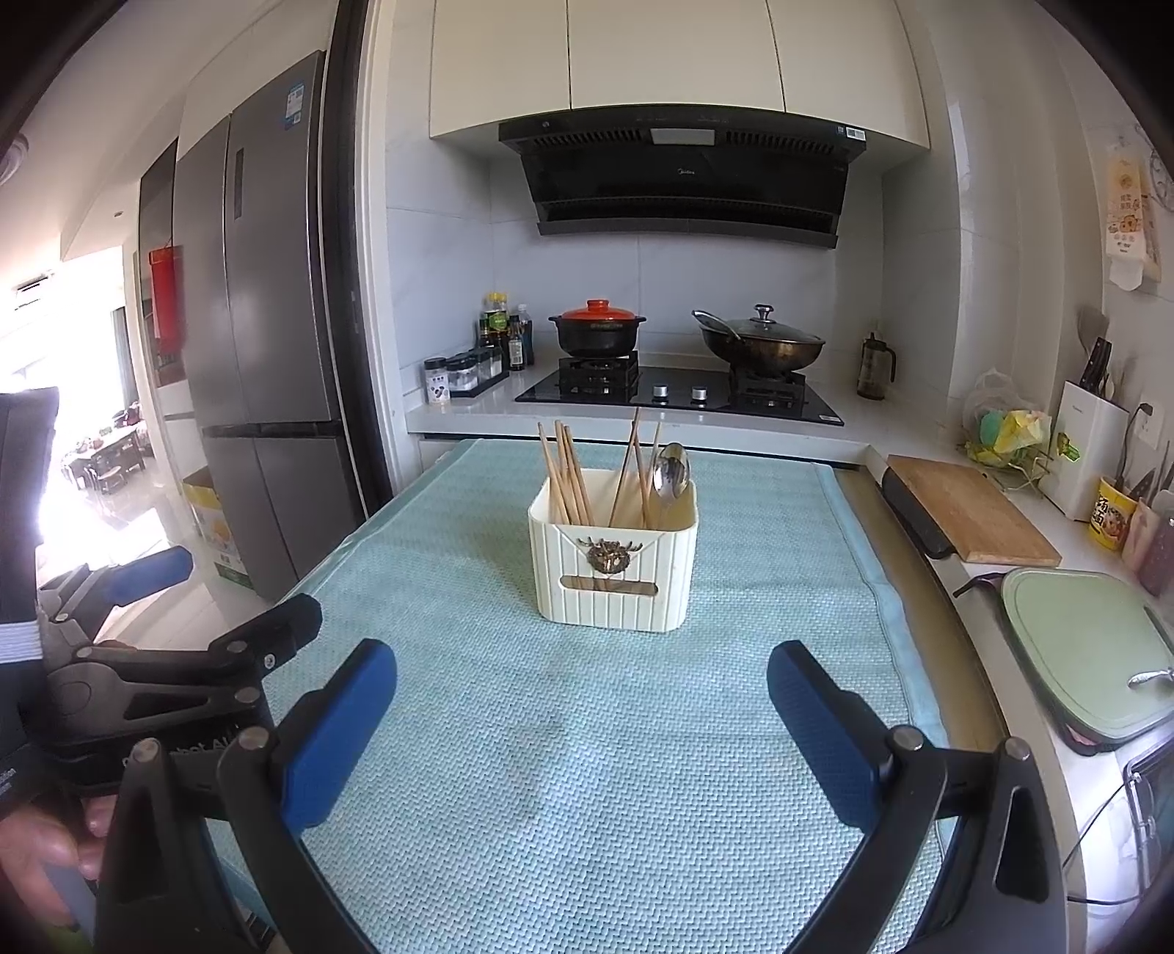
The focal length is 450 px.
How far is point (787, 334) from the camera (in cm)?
93.1
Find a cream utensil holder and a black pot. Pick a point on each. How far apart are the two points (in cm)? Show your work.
Cream utensil holder: pixel (613, 577), depth ≈ 43.1 cm
Black pot: pixel (580, 336), depth ≈ 107.0 cm
Difference in the image plane ≈ 49.5 cm
Depth difference = 107.0 − 43.1 = 63.9 cm
Distance = √(difference in the image plane² + depth difference²) = √(49.5² + 63.9²) = 80.8 cm
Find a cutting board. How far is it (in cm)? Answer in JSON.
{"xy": [963, 501], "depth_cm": 50.6}
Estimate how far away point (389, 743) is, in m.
0.34
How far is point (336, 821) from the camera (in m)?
0.26
